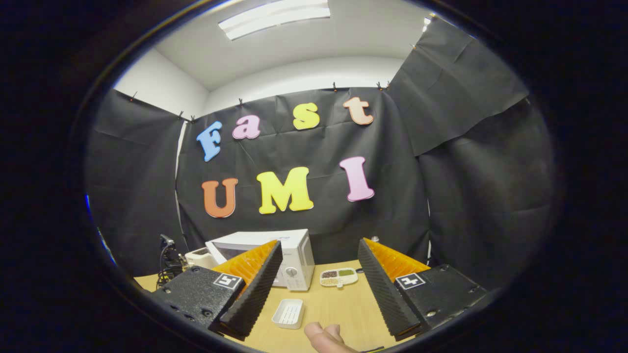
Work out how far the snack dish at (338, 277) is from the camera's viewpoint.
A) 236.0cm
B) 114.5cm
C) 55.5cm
C

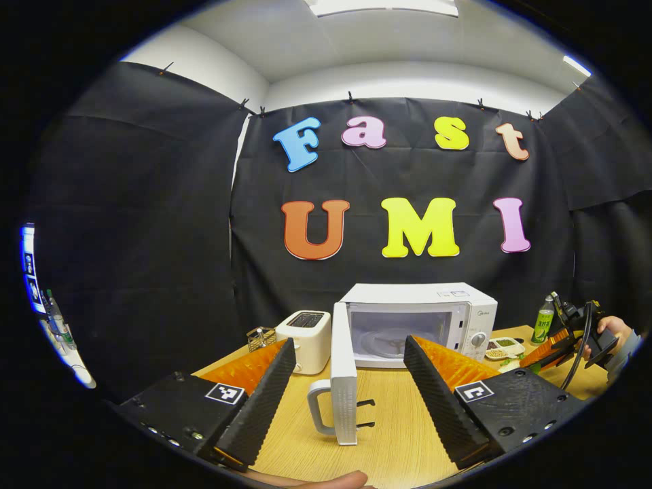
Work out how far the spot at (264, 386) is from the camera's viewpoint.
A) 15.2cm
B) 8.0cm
B

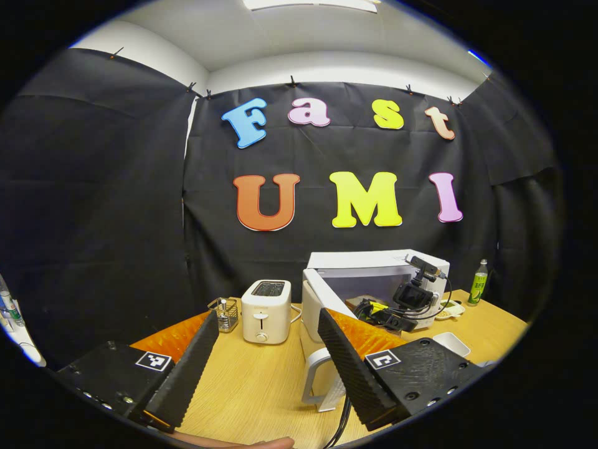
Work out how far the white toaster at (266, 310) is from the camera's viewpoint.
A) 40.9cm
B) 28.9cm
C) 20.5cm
A

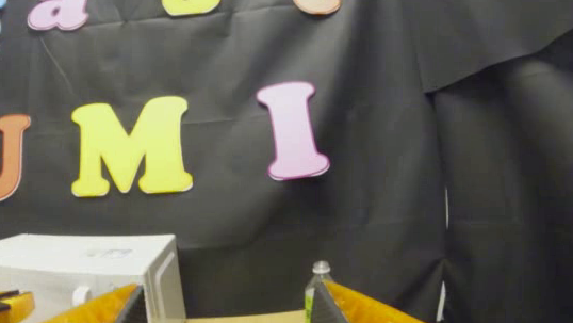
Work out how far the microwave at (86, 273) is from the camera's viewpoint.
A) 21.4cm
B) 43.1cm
B

